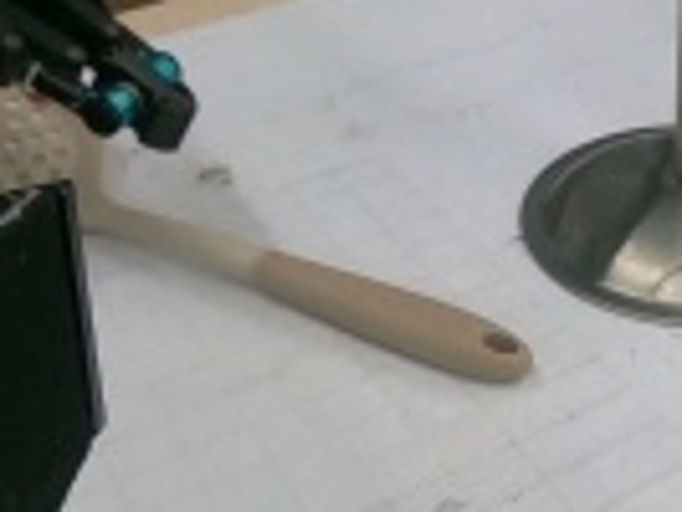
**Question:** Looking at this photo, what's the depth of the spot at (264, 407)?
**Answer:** That's 40.9 cm.

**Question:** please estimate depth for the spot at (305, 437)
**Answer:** It's roughly 39.3 cm from the lens.

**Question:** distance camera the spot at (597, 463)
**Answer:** I'd estimate 36.2 cm.

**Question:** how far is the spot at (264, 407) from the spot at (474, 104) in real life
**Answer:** About 23.5 cm, straight-line.

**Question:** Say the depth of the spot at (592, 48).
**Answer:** It's 61.6 cm away.

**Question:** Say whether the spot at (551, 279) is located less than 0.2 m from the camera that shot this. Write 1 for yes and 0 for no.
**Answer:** 0

